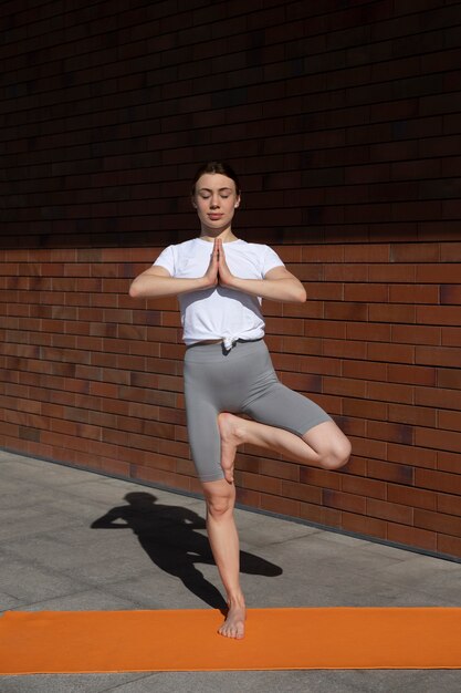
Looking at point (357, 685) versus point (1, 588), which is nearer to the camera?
point (357, 685)

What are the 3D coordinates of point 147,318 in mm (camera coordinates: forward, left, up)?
(7758, 587, 200)

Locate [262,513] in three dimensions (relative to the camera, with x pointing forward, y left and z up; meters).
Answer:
(6.91, -0.20, -1.05)

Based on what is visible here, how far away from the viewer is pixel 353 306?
6289 mm

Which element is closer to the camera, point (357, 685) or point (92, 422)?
point (357, 685)

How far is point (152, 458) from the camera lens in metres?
7.77

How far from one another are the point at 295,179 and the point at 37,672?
345 centimetres

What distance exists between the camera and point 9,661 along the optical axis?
435 cm

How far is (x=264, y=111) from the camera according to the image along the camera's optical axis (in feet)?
22.2

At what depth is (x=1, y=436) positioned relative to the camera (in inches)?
366

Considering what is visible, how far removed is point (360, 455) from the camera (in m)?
6.29

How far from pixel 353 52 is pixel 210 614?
10.6ft

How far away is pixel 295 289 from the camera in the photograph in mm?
4656

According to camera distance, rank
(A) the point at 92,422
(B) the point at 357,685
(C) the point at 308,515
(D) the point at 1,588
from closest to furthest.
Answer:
1. (B) the point at 357,685
2. (D) the point at 1,588
3. (C) the point at 308,515
4. (A) the point at 92,422

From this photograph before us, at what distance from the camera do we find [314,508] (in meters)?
6.60

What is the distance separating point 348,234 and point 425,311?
0.70 m

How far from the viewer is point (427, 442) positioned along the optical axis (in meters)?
5.92

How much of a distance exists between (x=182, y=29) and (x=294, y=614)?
4.18 metres

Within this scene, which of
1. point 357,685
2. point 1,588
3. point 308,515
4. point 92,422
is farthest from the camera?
point 92,422

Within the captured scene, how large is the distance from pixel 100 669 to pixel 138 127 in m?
4.46

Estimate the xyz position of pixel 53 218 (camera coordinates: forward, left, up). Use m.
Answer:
(8.53, 1.38, 0.99)

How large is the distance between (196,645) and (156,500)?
286 cm
